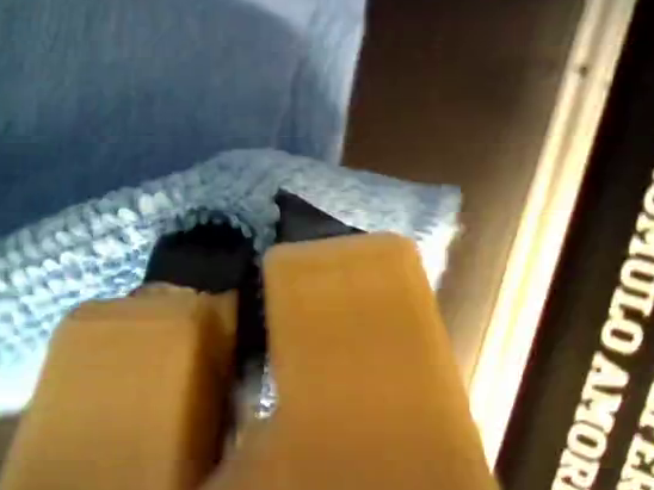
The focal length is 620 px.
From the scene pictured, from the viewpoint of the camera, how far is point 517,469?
1.570ft

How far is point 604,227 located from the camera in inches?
17.36

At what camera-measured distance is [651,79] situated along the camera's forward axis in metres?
0.426

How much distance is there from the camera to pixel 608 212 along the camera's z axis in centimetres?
44.0

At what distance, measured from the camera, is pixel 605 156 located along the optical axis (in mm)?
442
